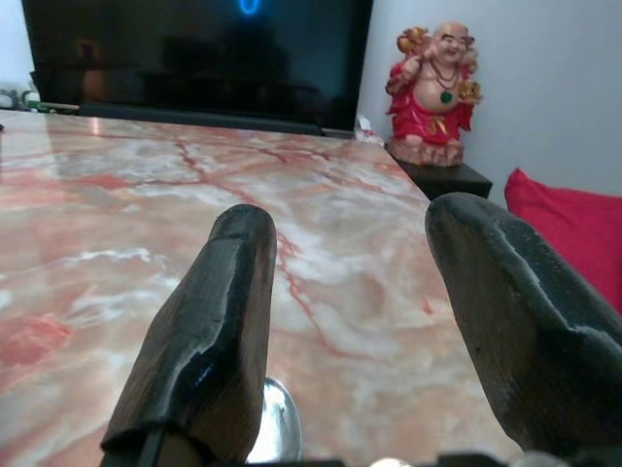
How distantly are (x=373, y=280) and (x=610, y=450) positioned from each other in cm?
27.7

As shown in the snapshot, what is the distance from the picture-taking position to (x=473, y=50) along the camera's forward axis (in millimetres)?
1357

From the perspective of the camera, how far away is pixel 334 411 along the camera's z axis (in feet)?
0.678

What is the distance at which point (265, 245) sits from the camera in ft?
0.286

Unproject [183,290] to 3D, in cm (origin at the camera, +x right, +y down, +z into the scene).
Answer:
(-2.2, 1.0, 6.6)

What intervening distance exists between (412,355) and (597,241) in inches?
29.54

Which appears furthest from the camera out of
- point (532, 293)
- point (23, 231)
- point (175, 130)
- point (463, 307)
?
point (175, 130)

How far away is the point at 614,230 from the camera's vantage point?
79.8 cm

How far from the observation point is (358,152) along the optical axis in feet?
2.478

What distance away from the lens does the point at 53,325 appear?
0.248 m

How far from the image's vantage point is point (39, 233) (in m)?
0.352

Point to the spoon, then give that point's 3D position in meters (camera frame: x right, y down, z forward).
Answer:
(272, 428), at (-0.017, 0.089, 0.173)

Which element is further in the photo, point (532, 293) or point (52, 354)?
point (52, 354)

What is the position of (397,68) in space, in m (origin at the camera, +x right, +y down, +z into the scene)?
(0.296, -0.542, 1.315)

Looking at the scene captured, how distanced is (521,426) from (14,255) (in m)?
0.374

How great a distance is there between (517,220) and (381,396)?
0.567ft

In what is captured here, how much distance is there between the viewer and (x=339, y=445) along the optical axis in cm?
18.9

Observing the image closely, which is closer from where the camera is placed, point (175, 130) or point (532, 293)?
point (532, 293)
